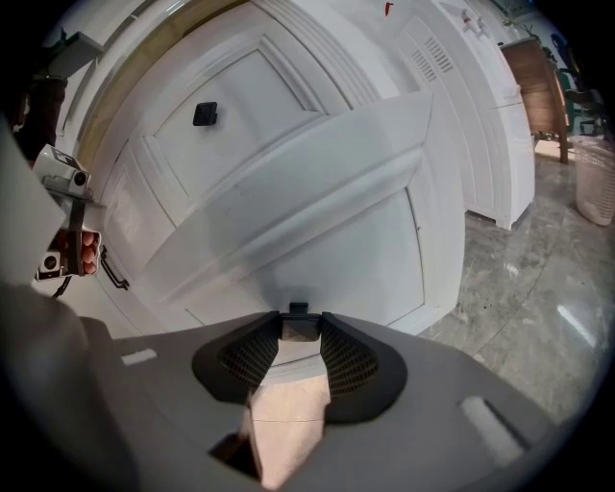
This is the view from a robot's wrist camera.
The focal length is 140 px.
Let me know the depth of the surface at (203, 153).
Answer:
15.3 cm
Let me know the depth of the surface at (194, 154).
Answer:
15.1 cm
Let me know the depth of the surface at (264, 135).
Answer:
15.3 cm
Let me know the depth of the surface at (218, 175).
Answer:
16.4 cm
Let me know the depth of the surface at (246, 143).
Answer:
15.5 cm
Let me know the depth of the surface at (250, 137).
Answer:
15.3 cm
